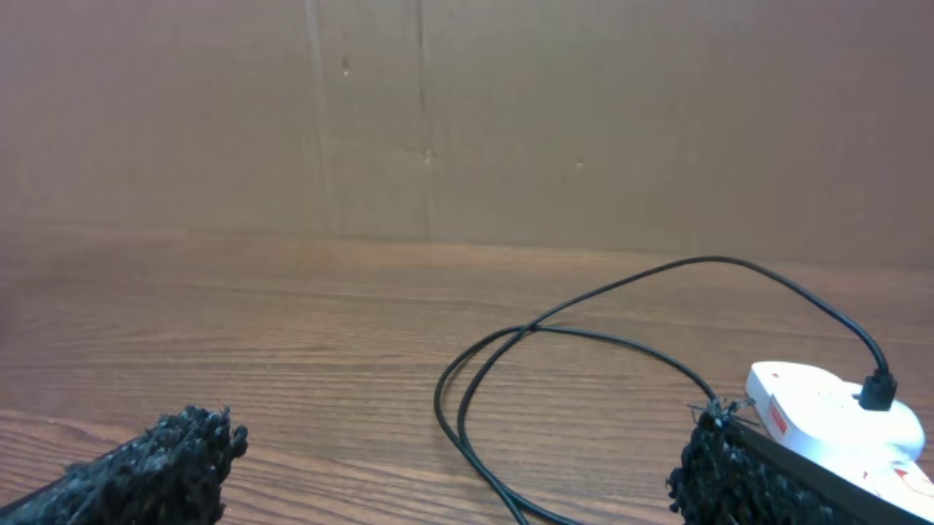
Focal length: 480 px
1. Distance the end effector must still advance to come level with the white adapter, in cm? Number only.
12.1
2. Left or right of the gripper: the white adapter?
right
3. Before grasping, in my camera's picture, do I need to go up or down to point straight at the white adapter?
down
